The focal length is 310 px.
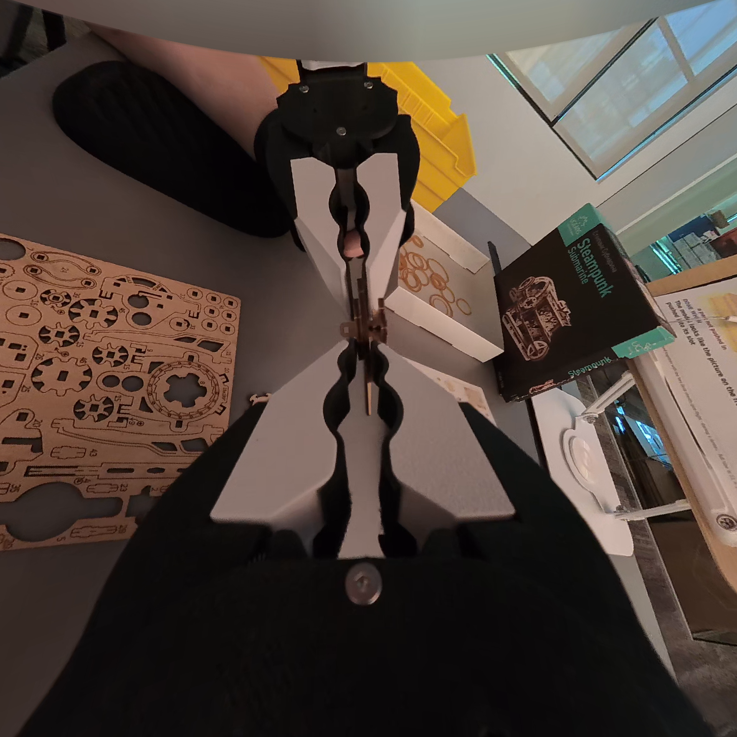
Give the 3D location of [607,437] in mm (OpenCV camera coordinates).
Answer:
(1788, 518, 2310)

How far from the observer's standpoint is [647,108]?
2.33 meters

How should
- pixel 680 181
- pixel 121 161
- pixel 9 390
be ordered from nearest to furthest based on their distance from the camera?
pixel 9 390 < pixel 121 161 < pixel 680 181

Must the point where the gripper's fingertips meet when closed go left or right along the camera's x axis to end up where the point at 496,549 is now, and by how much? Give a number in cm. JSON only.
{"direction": "right", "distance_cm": 2.6}

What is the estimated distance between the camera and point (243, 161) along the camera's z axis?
0.30 metres

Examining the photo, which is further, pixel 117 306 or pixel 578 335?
pixel 578 335

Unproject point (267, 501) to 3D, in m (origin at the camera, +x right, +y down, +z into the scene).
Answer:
(-0.022, 0.029, 0.067)

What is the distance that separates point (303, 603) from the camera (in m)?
0.05

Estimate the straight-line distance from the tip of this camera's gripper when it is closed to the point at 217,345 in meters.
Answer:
0.13

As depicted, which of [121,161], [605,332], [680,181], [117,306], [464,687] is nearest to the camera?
[464,687]

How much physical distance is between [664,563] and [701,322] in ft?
8.40

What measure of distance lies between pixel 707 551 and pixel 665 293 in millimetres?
2471

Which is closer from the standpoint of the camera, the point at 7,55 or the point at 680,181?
the point at 7,55

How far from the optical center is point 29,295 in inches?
6.85

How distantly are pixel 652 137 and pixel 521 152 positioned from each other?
0.99 m

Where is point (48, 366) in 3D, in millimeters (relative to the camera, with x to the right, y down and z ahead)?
(-171, -1, 165)

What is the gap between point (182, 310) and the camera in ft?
0.71

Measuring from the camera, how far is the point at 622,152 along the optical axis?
8.394ft

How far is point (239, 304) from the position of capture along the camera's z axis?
9.63 inches

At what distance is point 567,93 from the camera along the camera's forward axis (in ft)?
7.43

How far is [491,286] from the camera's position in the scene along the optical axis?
0.46 metres

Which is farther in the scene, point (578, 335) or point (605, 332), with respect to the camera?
point (578, 335)

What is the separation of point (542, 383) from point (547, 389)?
23mm

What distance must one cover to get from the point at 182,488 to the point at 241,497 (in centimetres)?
1.4

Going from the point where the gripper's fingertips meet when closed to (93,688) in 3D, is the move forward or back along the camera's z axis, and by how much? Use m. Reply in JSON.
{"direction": "back", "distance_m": 0.113}

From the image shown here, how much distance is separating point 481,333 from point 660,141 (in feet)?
11.21

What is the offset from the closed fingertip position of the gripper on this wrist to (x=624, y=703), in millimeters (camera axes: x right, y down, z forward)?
(34, 55, -114)
